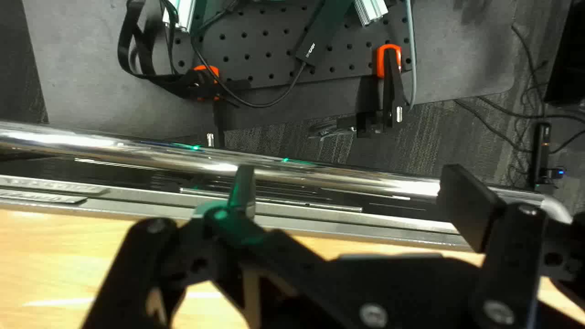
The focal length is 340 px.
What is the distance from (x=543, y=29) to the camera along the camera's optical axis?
1310mm

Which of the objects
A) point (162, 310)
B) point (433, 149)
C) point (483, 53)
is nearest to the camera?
point (162, 310)

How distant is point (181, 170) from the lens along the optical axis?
0.959 feet

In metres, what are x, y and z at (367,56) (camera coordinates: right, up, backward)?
(0.090, 0.134, -0.407)

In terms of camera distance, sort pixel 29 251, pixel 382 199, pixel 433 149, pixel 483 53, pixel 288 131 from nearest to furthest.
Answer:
pixel 29 251, pixel 382 199, pixel 483 53, pixel 288 131, pixel 433 149

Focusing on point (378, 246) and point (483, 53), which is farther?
point (483, 53)

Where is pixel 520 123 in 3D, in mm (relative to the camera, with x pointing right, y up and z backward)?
(897, 170, -1331)

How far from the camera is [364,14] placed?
15.37 inches

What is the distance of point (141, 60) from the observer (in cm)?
36.5

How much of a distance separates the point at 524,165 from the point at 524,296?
5.088ft

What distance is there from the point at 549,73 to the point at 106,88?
5.167 feet

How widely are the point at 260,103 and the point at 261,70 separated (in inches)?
1.47

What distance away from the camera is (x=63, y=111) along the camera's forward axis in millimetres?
382

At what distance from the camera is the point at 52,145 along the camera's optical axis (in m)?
0.257

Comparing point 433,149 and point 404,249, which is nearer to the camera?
point 404,249

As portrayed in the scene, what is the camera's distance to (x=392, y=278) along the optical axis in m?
0.086

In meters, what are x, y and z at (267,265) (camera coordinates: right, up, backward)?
(-0.007, -0.025, -0.085)

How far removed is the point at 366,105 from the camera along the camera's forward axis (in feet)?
1.446

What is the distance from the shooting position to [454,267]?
0.092 metres

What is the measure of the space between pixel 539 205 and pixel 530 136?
1210mm

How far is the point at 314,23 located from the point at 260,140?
0.784 m

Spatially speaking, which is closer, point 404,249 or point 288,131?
point 404,249

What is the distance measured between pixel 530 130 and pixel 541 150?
0.087 m
